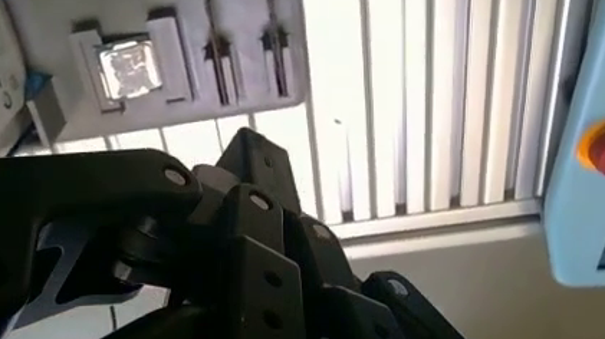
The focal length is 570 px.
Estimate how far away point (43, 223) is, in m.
0.09
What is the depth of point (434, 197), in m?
0.42
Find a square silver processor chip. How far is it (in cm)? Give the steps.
Pixel: (130, 75)
Endpoints: (122, 42), (135, 97)
Span in the image = √((135 - 122)² + (97 - 42)²) = 57 px
Real span ≈ 3.4 cm
Depth = focal length × real span / span in the image = 570 × 3.4 / 57 = 34.0 cm
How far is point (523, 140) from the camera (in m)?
0.39
